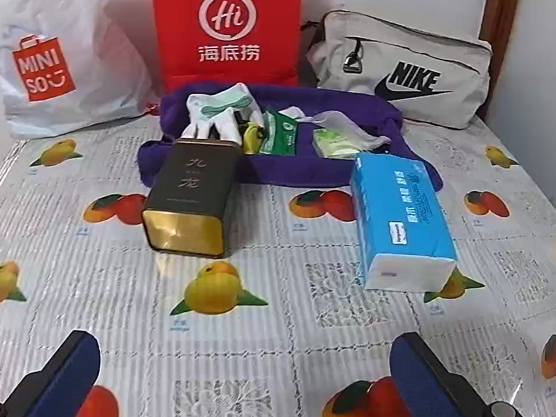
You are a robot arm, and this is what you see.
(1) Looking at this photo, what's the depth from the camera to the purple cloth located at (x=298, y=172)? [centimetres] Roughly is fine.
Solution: 43
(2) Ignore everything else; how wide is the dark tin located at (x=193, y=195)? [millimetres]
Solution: 78
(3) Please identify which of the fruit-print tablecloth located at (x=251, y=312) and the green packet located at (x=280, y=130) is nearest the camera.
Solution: fruit-print tablecloth
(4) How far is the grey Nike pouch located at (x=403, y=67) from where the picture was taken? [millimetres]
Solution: 518
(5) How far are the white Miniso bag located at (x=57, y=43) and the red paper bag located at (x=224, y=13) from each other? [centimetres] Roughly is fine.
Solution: 25
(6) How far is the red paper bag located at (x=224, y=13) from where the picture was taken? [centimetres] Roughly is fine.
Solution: 47
